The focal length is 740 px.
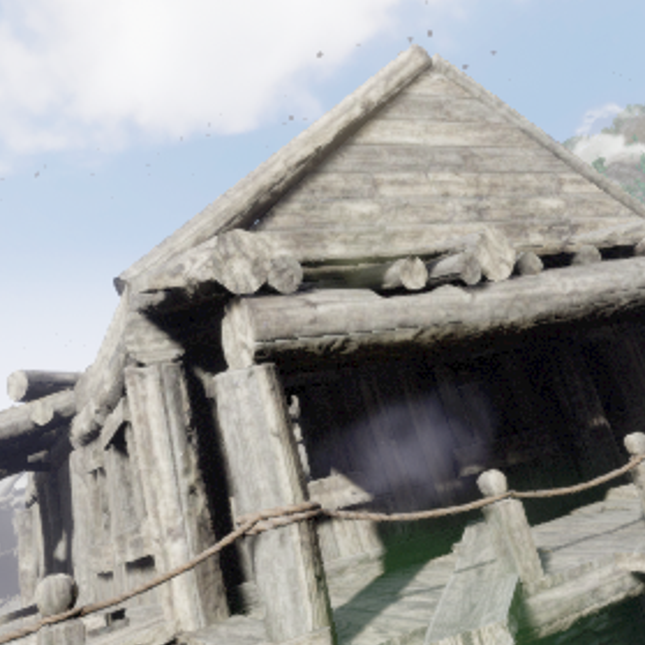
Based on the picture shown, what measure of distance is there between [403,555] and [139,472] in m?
2.58

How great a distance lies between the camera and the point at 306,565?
14.2ft

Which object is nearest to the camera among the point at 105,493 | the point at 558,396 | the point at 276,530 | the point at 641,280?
the point at 276,530

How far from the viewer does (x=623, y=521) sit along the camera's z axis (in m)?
6.35

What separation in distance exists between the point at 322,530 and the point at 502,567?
7.35ft

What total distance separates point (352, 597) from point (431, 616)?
4.68 feet

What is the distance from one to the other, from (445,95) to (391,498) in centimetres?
545

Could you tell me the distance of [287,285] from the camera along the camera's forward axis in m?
5.11

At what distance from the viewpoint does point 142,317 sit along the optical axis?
6814mm

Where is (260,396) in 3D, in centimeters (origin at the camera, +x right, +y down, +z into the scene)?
(-37, 47, 468)

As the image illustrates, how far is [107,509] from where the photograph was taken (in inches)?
357

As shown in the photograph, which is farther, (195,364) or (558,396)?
(558,396)

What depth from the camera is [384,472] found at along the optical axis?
729cm

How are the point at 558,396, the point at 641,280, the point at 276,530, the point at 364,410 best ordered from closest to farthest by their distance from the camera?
the point at 276,530 → the point at 641,280 → the point at 364,410 → the point at 558,396

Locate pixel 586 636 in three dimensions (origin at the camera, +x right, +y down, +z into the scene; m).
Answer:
(2.76, 3.28, 7.43)

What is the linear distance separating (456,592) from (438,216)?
545 cm

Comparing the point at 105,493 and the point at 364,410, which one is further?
the point at 105,493

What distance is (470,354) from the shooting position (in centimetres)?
810

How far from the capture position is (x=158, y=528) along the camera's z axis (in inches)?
240

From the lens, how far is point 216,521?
6.29m

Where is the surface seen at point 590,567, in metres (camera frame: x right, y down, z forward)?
(1.88, 1.71, 4.97)

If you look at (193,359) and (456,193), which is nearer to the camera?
(193,359)

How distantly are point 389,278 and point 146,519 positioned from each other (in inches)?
125
